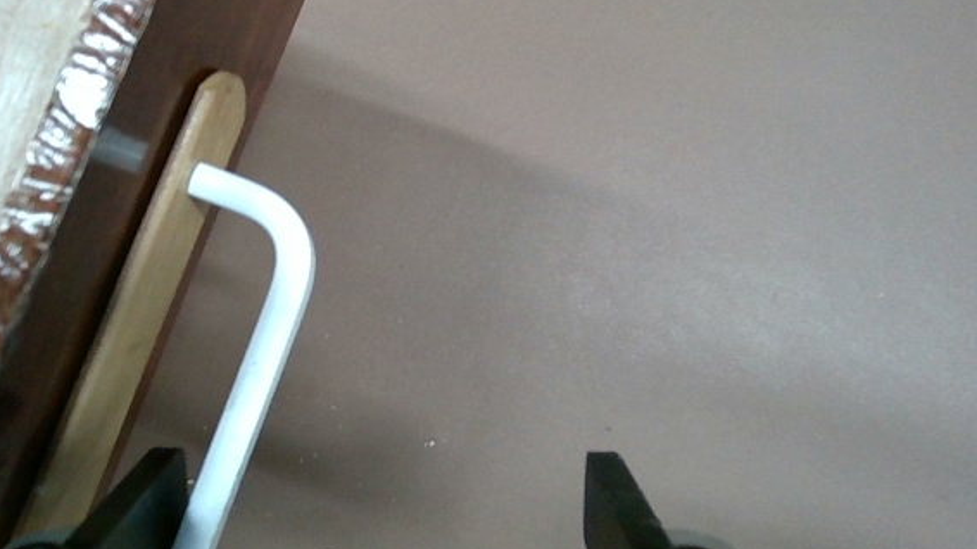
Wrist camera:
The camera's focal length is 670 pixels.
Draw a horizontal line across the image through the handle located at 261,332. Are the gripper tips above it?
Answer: No.
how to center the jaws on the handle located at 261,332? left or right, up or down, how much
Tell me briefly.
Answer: Roughly 24 mm left and 45 mm up.
